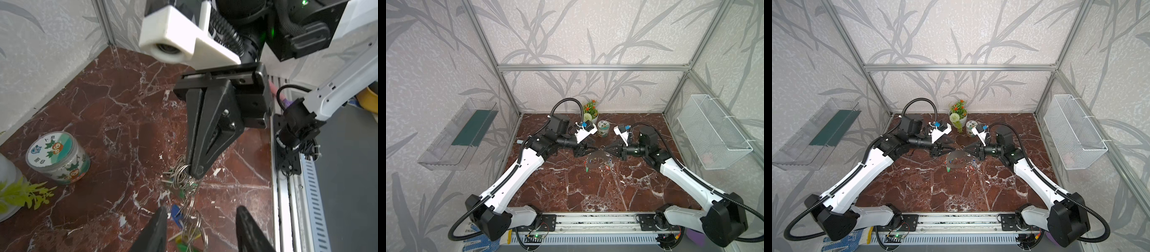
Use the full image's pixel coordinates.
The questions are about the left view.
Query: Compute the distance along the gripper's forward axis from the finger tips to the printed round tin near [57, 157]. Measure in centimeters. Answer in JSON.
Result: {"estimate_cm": 20.8}
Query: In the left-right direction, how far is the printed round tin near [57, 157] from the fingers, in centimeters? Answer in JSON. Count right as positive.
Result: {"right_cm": -28.8}
